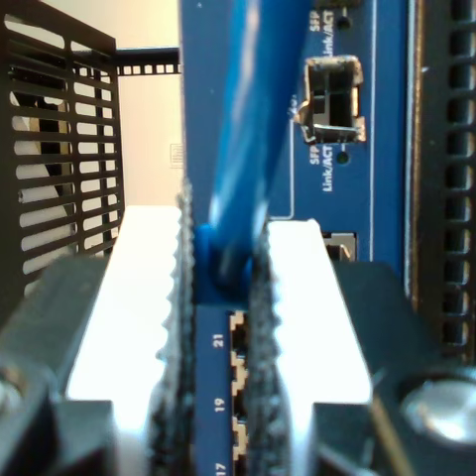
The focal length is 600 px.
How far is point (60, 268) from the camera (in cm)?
9.1
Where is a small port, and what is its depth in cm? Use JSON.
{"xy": [327, 116], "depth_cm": 12.3}
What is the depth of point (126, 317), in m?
0.079
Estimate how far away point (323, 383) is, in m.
0.068
